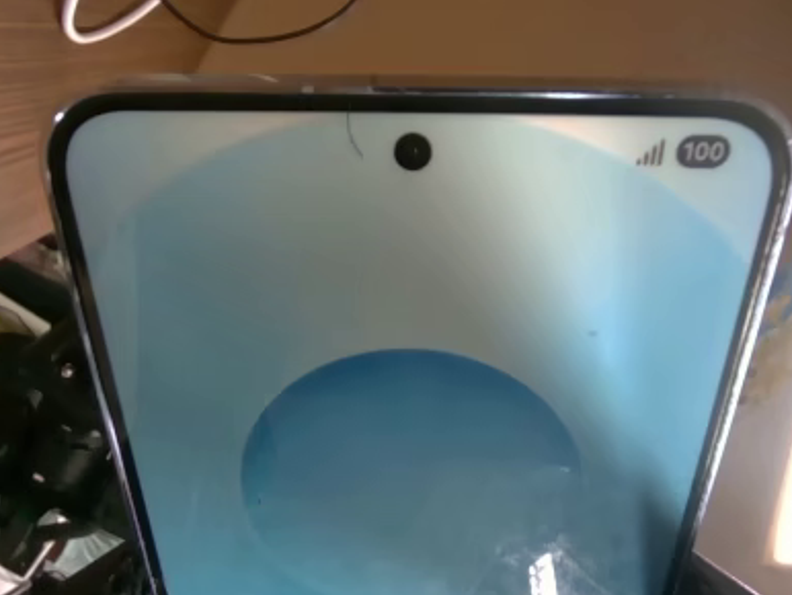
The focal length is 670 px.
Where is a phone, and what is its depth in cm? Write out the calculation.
Pixel: (423, 284)
Endpoints: (101, 393), (737, 393)
Size in the image = 737 - 101 = 636 px
True size ≈ 7.2 cm
Distance from the camera = focal length · true size / size in the image = 670 · 7.2 / 636 = 7.6 cm
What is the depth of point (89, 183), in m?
0.067
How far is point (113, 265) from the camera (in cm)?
7.0
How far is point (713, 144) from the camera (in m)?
0.062
